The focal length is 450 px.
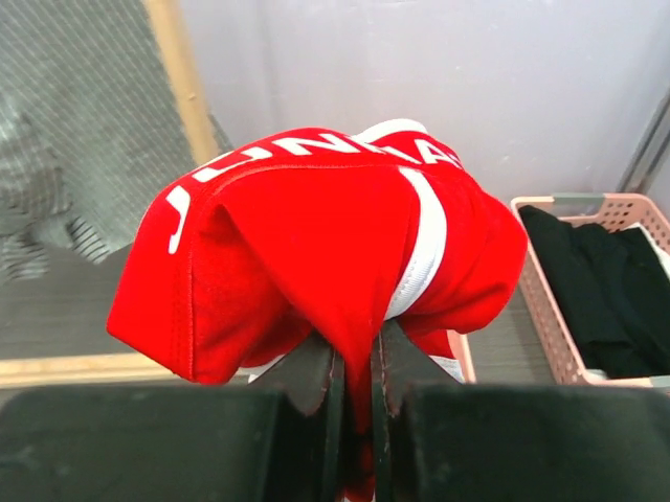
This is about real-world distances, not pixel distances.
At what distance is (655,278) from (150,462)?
2.140ft

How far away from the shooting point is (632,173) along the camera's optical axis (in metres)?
0.631

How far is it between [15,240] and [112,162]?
106 mm

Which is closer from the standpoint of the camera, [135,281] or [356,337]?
[356,337]

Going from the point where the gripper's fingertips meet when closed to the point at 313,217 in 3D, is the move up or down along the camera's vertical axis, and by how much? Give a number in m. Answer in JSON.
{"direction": "up", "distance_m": 0.027}

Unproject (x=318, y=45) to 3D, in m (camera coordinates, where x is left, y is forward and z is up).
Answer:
(0.018, 0.536, 0.242)

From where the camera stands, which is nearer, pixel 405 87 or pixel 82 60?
pixel 82 60

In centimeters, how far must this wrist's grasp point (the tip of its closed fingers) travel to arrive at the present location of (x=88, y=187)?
31.7

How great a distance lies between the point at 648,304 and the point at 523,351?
6.08 inches

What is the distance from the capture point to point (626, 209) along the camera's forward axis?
62.9 centimetres

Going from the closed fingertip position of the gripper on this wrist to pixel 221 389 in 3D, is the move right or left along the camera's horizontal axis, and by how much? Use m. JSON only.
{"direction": "left", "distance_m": 0.016}

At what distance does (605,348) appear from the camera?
45.4cm

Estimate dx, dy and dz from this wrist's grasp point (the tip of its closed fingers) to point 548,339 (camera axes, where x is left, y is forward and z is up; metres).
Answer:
(-0.248, 0.374, -0.086)

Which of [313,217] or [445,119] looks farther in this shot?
[445,119]

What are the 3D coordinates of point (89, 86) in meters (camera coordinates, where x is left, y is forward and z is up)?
(0.172, 0.331, 0.116)

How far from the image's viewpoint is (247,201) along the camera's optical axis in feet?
0.325

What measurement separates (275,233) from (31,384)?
578 mm

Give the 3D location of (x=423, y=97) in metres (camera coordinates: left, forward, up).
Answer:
(-0.115, 0.576, 0.197)

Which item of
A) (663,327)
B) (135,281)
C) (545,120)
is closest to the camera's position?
(135,281)

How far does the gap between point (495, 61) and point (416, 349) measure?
0.539 metres

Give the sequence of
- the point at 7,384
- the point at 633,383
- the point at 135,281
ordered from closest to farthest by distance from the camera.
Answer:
the point at 135,281, the point at 633,383, the point at 7,384

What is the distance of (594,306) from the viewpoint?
0.471 meters

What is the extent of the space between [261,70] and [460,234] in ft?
1.670

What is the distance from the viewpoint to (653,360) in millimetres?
460

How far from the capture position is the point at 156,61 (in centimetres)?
33.5

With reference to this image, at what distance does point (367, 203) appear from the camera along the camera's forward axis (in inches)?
4.09

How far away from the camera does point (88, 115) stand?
1.129ft
